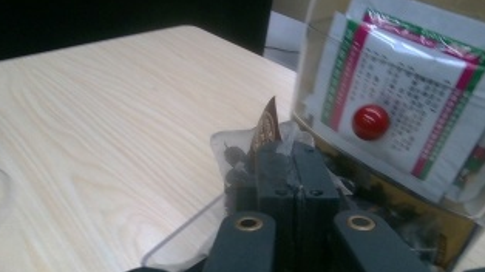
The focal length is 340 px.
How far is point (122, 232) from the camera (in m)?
0.26
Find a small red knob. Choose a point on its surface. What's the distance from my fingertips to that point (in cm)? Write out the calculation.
Where the fingertips would meet: pixel (279, 164), depth ≈ 11.2 cm
Small red knob: pixel (369, 118), depth ≈ 15.6 cm
Ahead = object depth - fingertip depth = 15.6 - 11.2 = 4.4 cm
Right of the fingertips ≈ 4.6 cm
Down from the fingertips ≈ -1.9 cm
Total distance = √(ahead² + right² + down²) = √(4.4² + 4.6² + (-1.9)²) = 6.6 cm
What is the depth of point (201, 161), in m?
0.33
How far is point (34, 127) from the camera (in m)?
0.35
